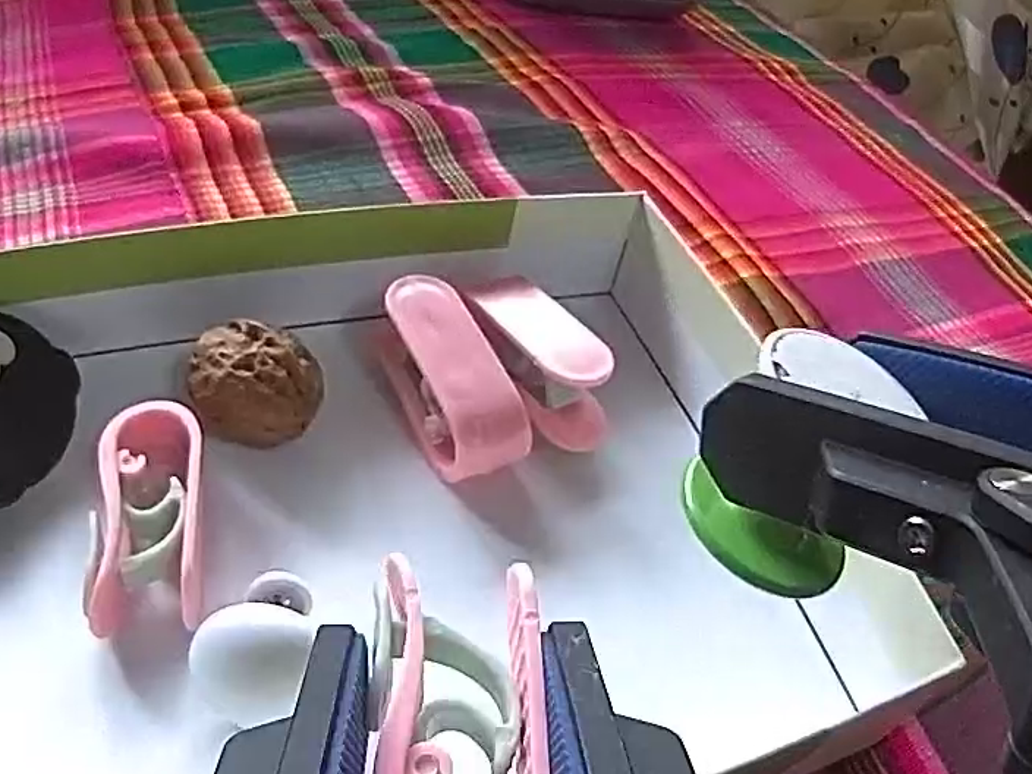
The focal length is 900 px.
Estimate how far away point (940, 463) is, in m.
0.100
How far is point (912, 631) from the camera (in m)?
0.155
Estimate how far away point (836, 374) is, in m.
0.133
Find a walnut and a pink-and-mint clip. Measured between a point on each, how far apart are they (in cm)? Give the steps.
Walnut: pixel (257, 387), depth ~ 18.4 cm
Pink-and-mint clip: pixel (151, 447), depth ~ 17.8 cm
Difference across the image ~ 2.5 cm
Depth difference = 18.4 - 17.8 = 0.6 cm
Distance = sqrt(difference across the image**2 + depth difference**2) = sqrt(2.5**2 + 0.6**2) = 2.6 cm
